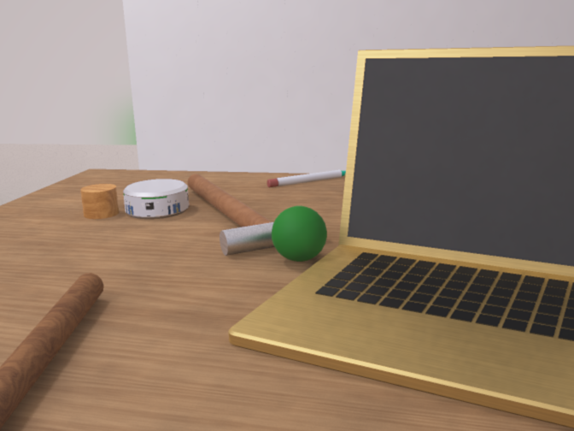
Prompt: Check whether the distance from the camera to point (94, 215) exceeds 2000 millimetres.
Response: no

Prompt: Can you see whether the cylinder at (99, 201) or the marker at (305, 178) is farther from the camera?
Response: the marker

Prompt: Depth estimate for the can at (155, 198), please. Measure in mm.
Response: 804 millimetres

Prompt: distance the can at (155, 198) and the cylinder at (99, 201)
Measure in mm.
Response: 78 millimetres

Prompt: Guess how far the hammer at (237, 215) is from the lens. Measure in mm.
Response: 754 millimetres

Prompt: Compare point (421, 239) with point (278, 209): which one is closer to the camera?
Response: point (421, 239)

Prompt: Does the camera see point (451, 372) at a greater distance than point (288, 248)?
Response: no

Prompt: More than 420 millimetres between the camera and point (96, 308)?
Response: yes

